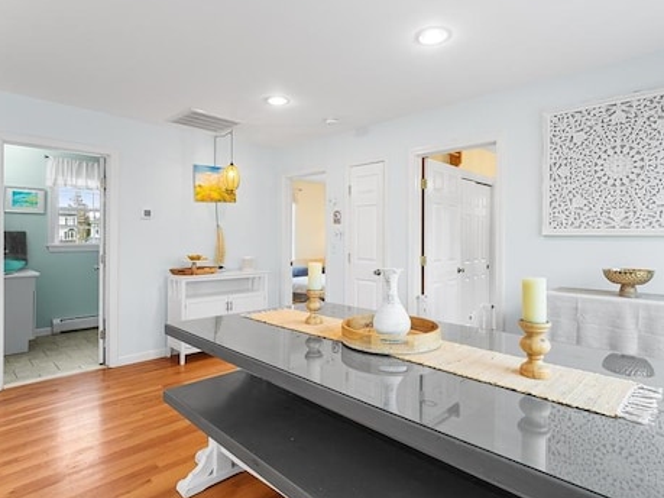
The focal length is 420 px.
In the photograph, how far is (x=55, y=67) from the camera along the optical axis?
9.70ft

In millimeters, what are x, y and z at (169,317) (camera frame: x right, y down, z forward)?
(-1657, 715, 4374)

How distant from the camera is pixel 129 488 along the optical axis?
6.81ft

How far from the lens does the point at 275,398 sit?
6.45 ft

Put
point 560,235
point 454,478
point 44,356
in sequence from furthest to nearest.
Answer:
point 44,356 → point 560,235 → point 454,478

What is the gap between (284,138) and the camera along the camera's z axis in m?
4.76

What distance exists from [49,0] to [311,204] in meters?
5.88

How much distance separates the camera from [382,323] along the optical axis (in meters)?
1.55

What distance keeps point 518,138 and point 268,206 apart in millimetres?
3087

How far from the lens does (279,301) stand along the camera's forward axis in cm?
529

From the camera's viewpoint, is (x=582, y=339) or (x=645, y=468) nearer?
(x=645, y=468)

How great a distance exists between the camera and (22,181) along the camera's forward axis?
207 inches

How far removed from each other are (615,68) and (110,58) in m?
3.23

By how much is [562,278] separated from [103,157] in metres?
4.10

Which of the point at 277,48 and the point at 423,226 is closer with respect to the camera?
the point at 277,48

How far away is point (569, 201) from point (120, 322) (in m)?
4.03

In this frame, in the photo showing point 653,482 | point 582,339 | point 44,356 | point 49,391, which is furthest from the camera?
point 44,356

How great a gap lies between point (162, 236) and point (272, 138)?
5.22 feet

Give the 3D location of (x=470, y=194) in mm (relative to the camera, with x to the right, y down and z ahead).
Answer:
(1561, -601, 4618)

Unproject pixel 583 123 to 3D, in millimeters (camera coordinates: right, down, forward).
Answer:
(1675, -827, 2720)

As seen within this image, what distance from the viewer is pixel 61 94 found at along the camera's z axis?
351 centimetres

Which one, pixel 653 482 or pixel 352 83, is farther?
pixel 352 83

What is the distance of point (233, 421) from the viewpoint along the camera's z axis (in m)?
1.72
